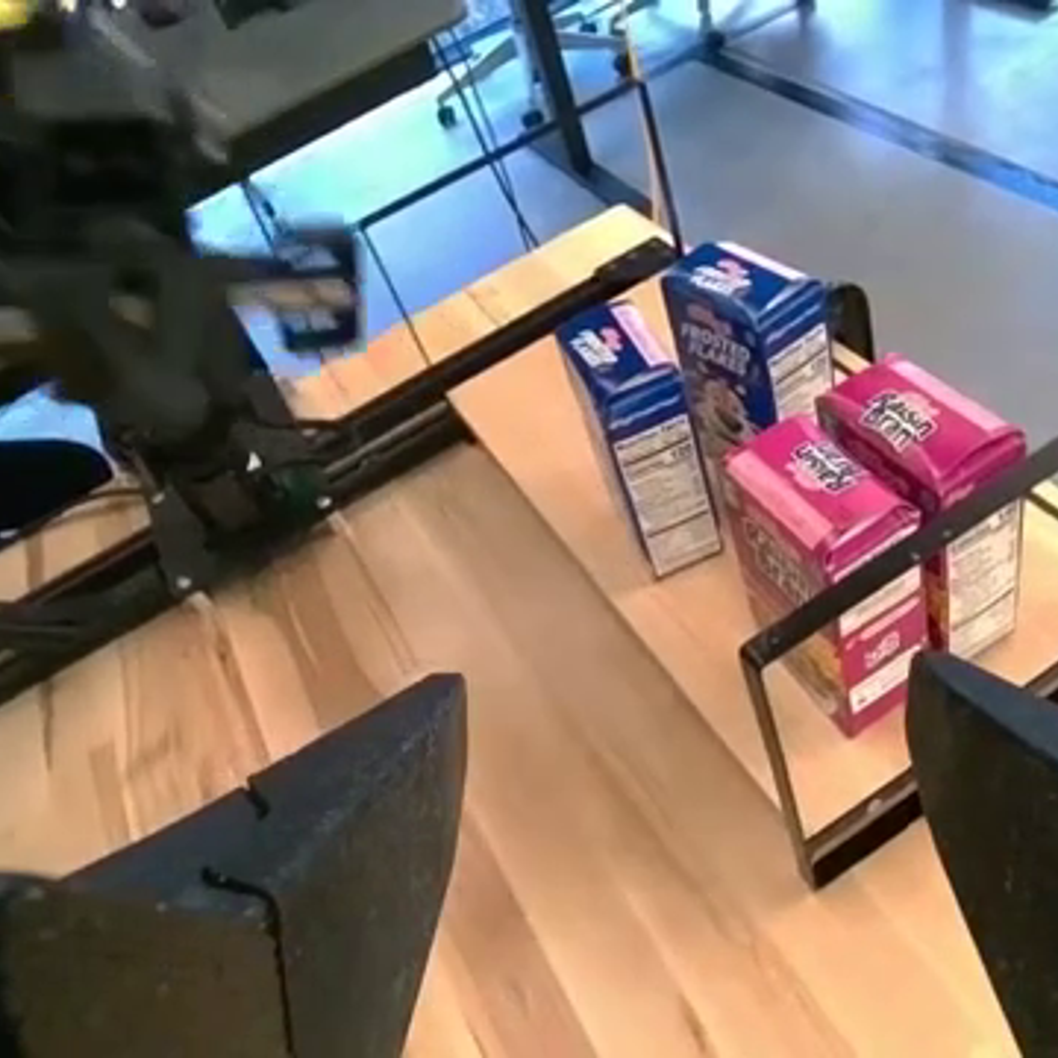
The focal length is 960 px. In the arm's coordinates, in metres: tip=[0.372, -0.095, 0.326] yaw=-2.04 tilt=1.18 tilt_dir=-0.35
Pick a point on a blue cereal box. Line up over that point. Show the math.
Blue cereal box: pixel (745, 304)
Where the gripper would land: below the picture
Offset right in the picture: about 0.014 m
Offset up in the picture: about 0.317 m
Picture right, in the arm's axes = (cos(yaw), sin(yaw)) = (cos(-2.04), sin(-2.04)) = (-0.452, -0.892)
Picture up, in the arm's axes = (-sin(yaw), cos(yaw)) = (0.892, -0.452)
Move = offset right * picture right + offset up * picture up = 0.014 * (-0.452, -0.892) + 0.317 * (0.892, -0.452) = (0.276, -0.156) m
New position = tip + move = (0.372, -0.095) + (0.276, -0.156) = (0.648, -0.251) m
Length of the move = sqrt(0.276^2 + (-0.156)^2) = 0.317 m
Already lined up (within 0.02 m)? 0.317 >= 0.02, so no
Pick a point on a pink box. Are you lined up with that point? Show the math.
Pink box: pixel (818, 515)
Where the gripper would land: below the picture
Offset right in the picture: about 0.025 m
Offset up in the picture: about 0.182 m
Picture right, in the arm's axes = (cos(yaw), sin(yaw)) = (cos(-2.04), sin(-2.04)) = (-0.452, -0.892)
Picture up, in the arm's axes = (-sin(yaw), cos(yaw)) = (0.892, -0.452)
Move = offset right * picture right + offset up * picture up = 0.025 * (-0.452, -0.892) + 0.182 * (0.892, -0.452) = (0.151, -0.105) m
New position = tip + move = (0.372, -0.095) + (0.151, -0.105) = (0.523, -0.200) m
Length of the move = sqrt(0.151^2 + (-0.105)^2) = 0.184 m
Lined up (within 0.02 m)? 0.184 >= 0.02, so no
